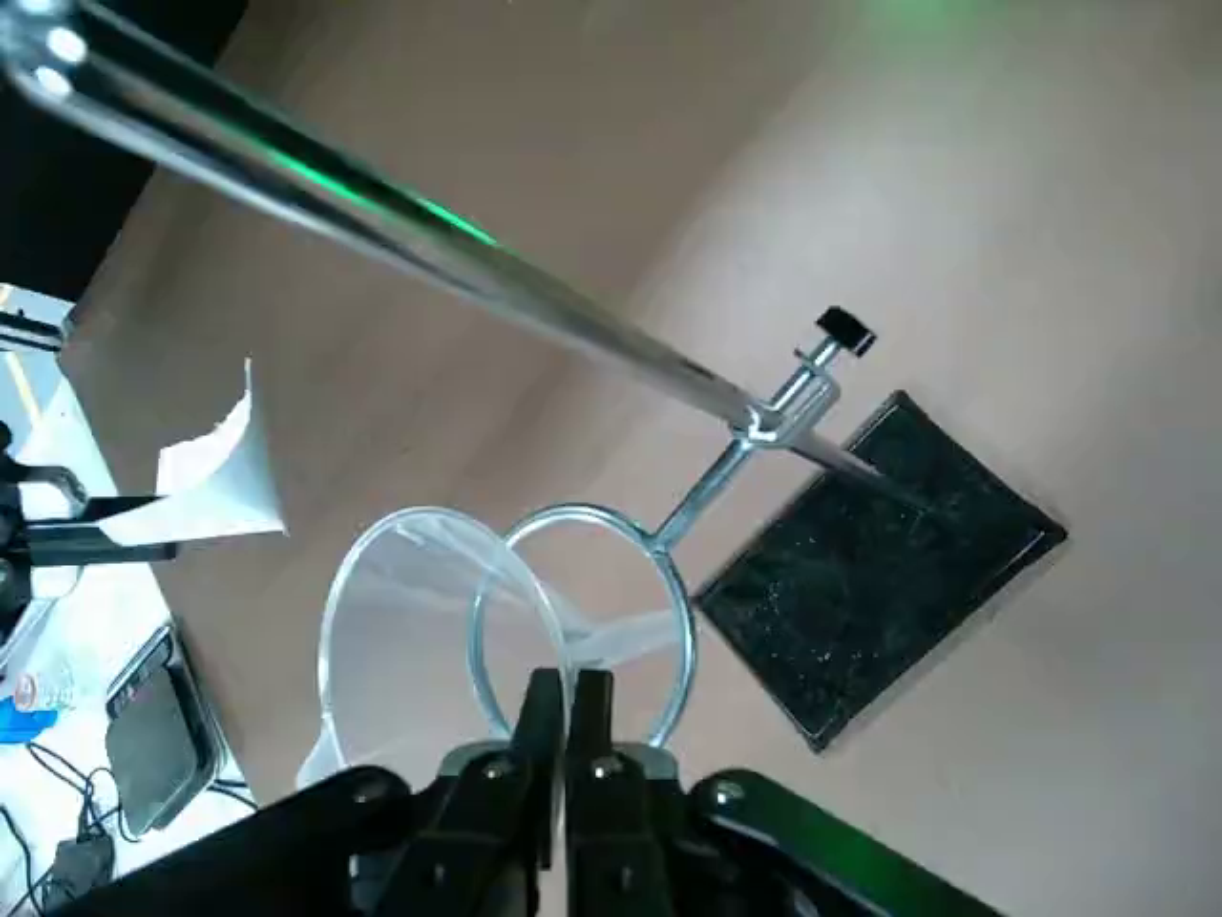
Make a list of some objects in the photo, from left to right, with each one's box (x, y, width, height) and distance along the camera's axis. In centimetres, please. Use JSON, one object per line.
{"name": "metal ring stand", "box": [0, 0, 926, 745], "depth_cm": 5.8}
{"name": "clear plastic bottle", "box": [13, 653, 92, 60], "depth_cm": 97.0}
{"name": "black power adapter", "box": [42, 833, 73, 78], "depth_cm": 86.3}

